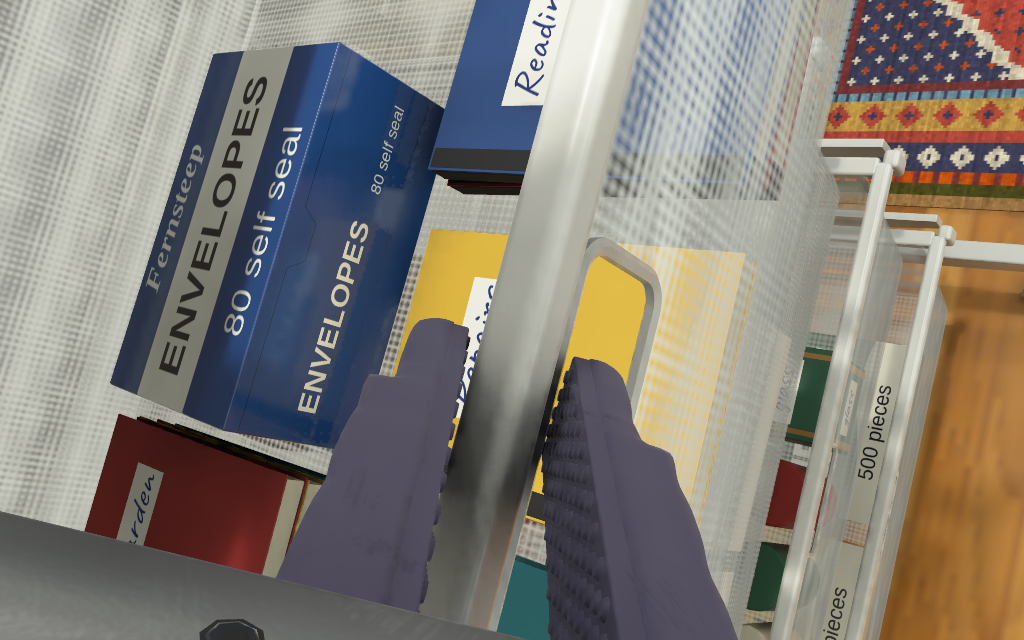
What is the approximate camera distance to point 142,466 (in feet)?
1.495

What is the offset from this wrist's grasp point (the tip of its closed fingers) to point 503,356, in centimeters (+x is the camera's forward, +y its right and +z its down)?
(-2.3, 0.0, -0.8)

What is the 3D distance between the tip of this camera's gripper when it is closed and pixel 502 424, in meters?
0.026

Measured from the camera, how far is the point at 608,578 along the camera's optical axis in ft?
0.353

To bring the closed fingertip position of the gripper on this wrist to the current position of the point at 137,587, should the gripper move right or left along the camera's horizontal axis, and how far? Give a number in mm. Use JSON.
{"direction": "left", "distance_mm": 27}

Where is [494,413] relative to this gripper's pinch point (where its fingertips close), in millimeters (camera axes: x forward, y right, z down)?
(-25, -2, 2)

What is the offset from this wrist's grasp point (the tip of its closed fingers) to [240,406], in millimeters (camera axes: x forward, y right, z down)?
(176, -110, 20)

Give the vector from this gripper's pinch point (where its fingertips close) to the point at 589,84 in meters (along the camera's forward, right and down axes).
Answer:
(-0.019, 0.016, -0.060)

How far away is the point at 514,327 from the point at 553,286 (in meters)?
0.010

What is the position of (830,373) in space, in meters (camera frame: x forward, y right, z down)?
(0.692, 0.251, 0.042)

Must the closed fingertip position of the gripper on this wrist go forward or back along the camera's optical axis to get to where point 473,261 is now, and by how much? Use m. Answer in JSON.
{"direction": "forward", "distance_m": 0.196}

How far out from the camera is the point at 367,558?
0.314 ft

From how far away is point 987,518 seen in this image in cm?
101.0

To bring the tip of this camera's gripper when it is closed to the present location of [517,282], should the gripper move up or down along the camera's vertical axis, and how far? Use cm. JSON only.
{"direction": "up", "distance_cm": 2.2}

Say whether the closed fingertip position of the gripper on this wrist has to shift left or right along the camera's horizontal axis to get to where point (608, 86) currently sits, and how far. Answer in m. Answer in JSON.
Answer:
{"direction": "right", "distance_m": 0.020}

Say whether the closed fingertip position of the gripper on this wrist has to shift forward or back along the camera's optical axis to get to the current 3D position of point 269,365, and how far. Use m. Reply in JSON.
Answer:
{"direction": "forward", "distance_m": 0.183}

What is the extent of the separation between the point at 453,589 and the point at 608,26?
0.355ft

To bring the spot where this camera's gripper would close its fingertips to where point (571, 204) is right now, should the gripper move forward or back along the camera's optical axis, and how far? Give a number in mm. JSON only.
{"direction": "back", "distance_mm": 21}

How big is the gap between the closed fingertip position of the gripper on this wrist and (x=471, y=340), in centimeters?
18.6
